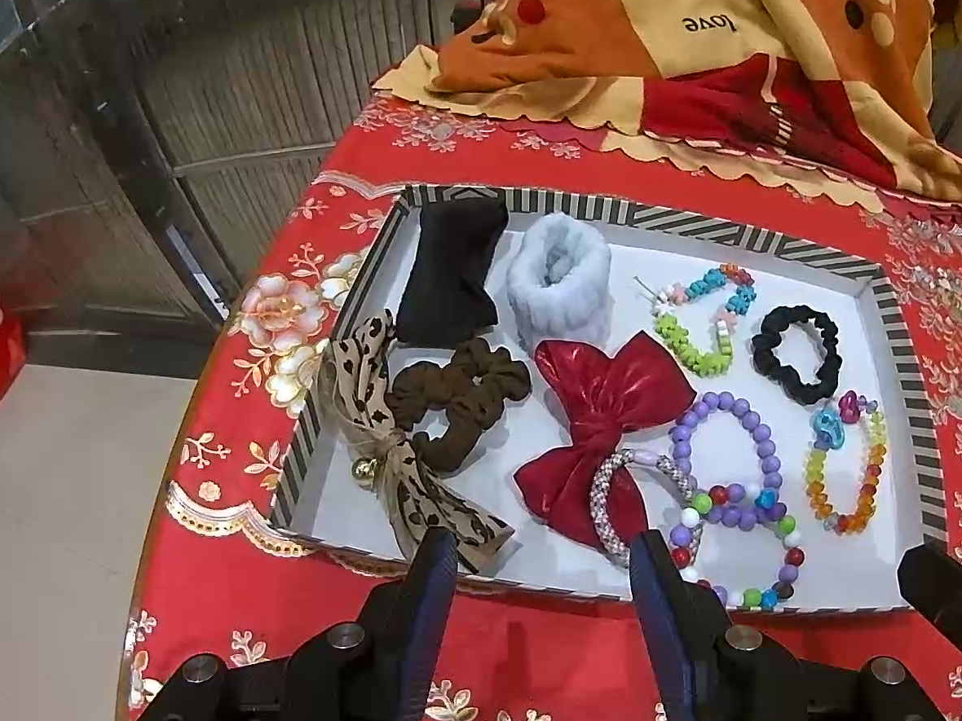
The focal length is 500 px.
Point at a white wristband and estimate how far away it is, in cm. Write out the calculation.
Pixel: (558, 274)
Edge pixels: (506, 283), (608, 284)
Apparent span = √((608 − 506)² + (284 − 283)²) = 102 px
Physical span ≈ 5.2 cm
Depth = focal length × physical span / apparent span = 500 × 5.2 / 102 = 25.5 cm
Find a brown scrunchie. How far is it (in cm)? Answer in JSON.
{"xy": [458, 405], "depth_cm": 23.4}
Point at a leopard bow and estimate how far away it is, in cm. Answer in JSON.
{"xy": [401, 446], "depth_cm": 22.8}
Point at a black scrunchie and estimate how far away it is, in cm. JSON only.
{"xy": [795, 352], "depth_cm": 28.1}
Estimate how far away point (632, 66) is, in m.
0.385
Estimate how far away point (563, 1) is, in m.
0.352
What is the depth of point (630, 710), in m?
0.197
